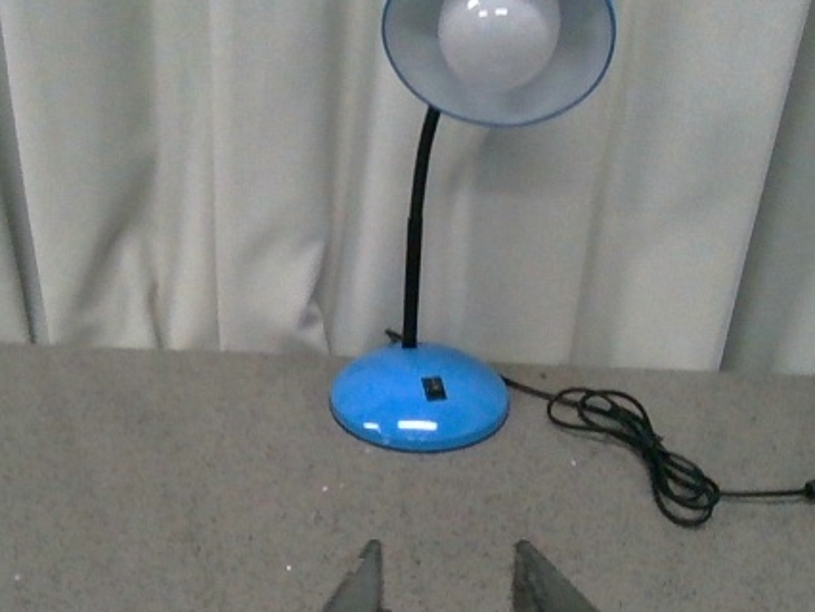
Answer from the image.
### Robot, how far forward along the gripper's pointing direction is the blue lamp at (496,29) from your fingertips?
The gripper's remaining advance to be level with the blue lamp at (496,29) is 32.5 cm.

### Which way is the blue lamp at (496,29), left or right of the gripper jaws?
Measured against the claw, the blue lamp at (496,29) lies right.

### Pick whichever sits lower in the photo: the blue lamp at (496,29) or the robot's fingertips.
In the photo, the robot's fingertips appear lower than the blue lamp at (496,29).

